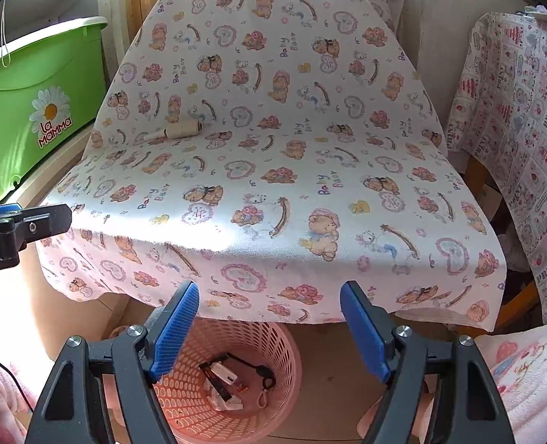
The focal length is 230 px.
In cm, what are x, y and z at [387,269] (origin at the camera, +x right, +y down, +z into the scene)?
(7.9, 3.3, 14.6)

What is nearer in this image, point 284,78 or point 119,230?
point 119,230

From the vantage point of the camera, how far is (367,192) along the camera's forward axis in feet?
0.660

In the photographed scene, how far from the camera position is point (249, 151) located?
0.854 feet

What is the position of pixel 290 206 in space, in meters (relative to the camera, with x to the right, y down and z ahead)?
(0.014, -0.013, 0.186)

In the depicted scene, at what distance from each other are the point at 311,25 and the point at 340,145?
7.18 inches

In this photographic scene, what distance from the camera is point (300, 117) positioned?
1.016 ft

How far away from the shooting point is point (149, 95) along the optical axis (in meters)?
0.300

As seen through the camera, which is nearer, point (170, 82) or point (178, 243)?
point (178, 243)

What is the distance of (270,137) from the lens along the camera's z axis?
0.285 m

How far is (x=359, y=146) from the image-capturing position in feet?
0.880

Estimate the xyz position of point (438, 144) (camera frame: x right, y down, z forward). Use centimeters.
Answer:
(27.5, -12.9, 30.0)

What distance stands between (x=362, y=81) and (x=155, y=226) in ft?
1.067

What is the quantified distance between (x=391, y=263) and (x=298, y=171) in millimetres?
127

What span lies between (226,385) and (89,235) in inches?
16.76

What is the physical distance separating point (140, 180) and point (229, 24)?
0.821 feet

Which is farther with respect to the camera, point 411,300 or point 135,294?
point 135,294

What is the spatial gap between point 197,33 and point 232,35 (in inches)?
2.21

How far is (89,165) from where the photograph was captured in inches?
11.05

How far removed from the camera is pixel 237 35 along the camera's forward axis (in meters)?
0.247

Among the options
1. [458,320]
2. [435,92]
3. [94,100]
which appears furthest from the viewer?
[94,100]

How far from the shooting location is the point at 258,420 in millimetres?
283

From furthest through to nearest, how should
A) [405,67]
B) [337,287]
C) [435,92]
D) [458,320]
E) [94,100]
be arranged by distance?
1. [94,100]
2. [435,92]
3. [405,67]
4. [458,320]
5. [337,287]
